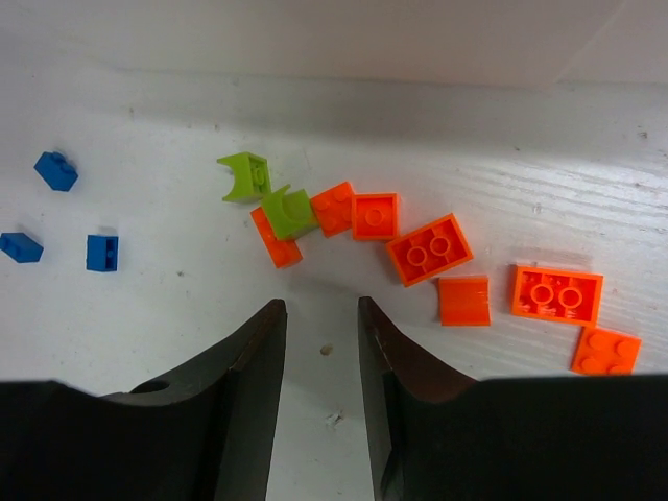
- To push the blue lego at (52, 166) toward the green lego at (248, 167), should I put my hand on the right or left side of the blue lego at (52, 166), as seen from the camera?
A) left
B) right
- A
- If a scanner read the photo column by column starting from the left, which would it reach first: the blue lego at (52, 166) or the green lego at (248, 167)?
A) the green lego
B) the blue lego
- B
